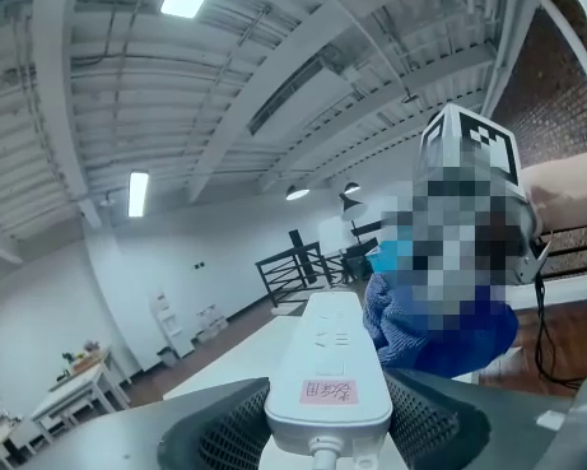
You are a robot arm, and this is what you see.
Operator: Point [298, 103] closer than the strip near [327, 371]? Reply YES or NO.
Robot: NO
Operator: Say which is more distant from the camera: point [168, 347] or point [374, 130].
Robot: point [374, 130]
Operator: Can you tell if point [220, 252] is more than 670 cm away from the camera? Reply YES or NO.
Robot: NO
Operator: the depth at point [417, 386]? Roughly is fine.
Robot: approx. 5 cm
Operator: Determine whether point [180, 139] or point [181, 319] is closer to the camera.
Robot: point [180, 139]
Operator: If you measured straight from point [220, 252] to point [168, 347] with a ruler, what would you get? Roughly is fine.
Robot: approx. 213 cm
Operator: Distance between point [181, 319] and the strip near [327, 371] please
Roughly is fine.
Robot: approx. 407 cm
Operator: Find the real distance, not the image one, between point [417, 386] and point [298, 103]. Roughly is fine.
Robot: approx. 296 cm
